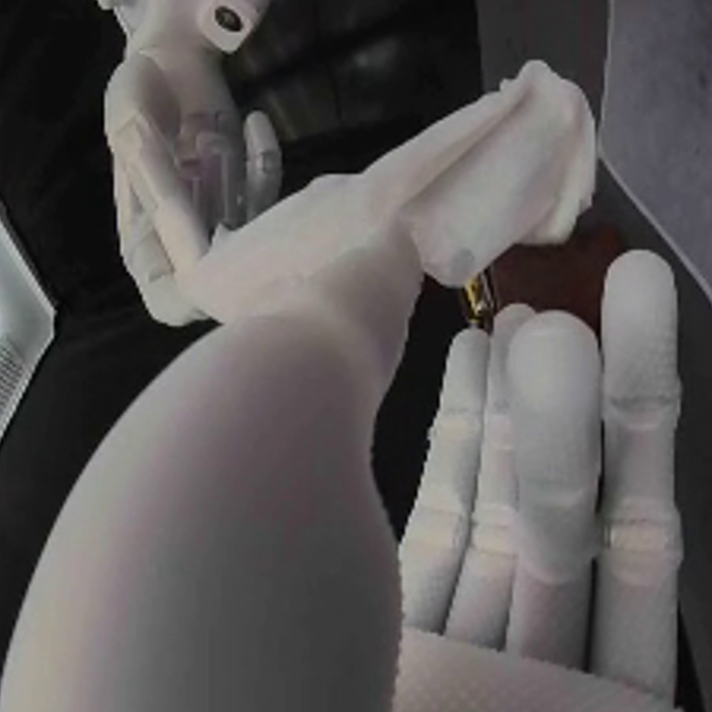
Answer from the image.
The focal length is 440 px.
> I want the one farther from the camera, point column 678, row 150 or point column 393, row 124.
point column 393, row 124
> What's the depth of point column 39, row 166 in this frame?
about 44.0 inches
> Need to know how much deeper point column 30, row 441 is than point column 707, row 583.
about 34.1 inches
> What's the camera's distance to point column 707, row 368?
about 7.9 inches
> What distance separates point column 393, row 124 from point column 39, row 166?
about 43.2 inches
